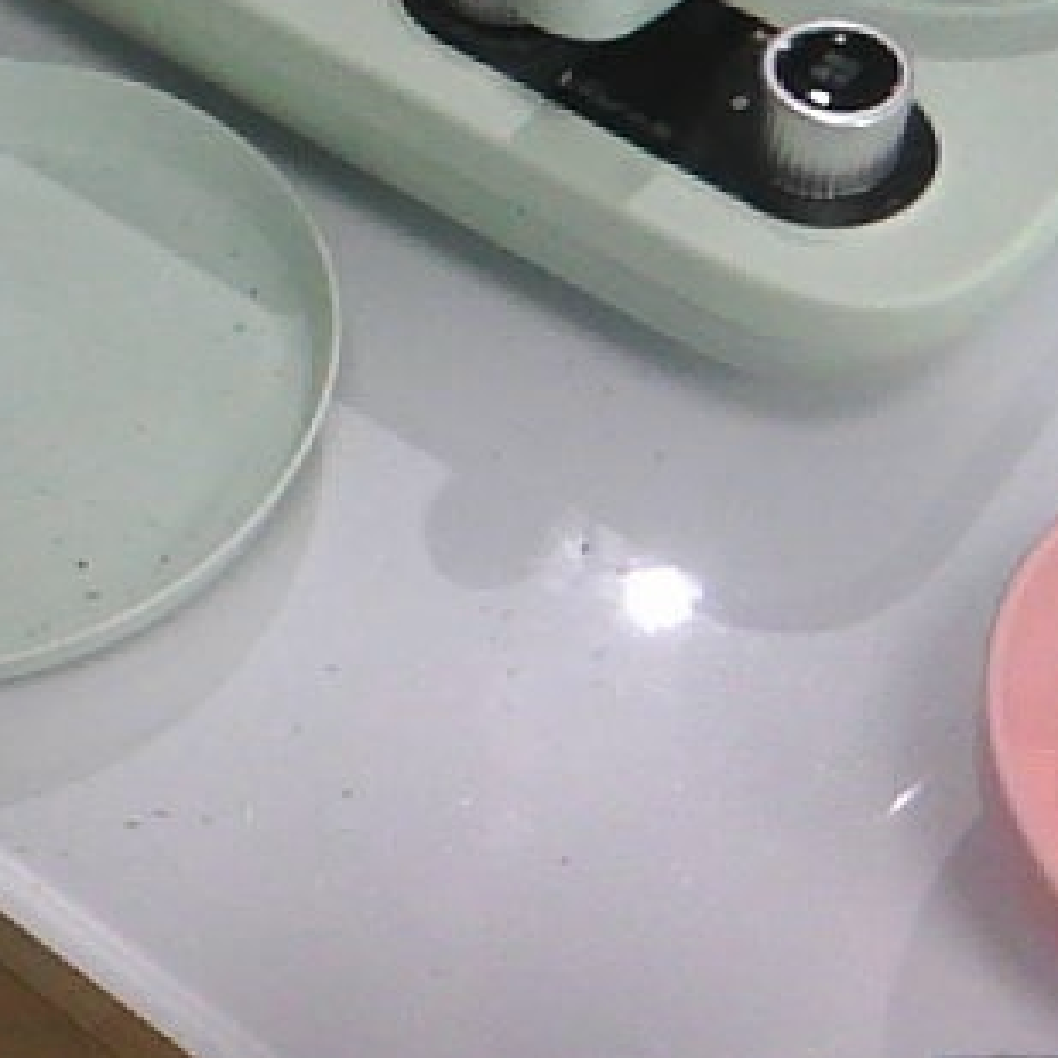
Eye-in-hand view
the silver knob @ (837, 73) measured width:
2.9cm
